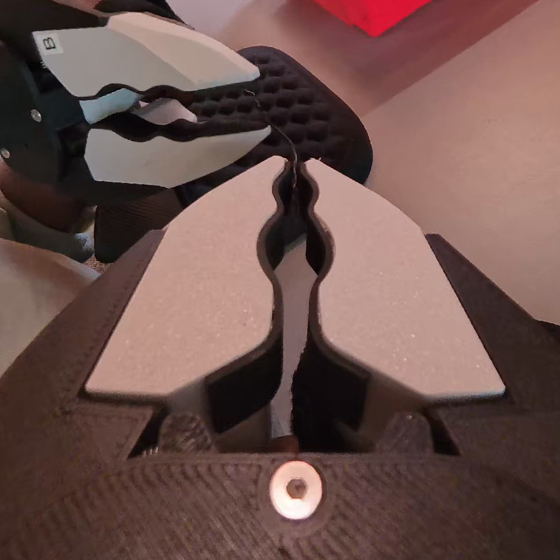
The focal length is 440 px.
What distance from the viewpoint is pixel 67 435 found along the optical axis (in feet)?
0.215

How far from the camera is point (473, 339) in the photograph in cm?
7.5

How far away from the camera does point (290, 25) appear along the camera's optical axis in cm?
34.4

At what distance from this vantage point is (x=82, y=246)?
0.364 m

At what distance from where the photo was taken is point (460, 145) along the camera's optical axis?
9.24 inches

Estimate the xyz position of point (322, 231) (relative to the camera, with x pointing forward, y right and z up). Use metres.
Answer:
(0.096, 0.010, 0.012)

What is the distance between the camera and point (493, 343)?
0.074m

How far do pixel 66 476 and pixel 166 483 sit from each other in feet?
0.047

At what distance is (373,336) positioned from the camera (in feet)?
0.249

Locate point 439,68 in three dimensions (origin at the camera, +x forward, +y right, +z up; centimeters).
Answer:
(26.2, 10.7, 14.1)

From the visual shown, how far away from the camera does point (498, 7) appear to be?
26.2cm

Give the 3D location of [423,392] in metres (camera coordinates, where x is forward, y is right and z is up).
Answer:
(0.068, 0.022, -0.015)

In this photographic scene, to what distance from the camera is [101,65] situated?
0.154 m
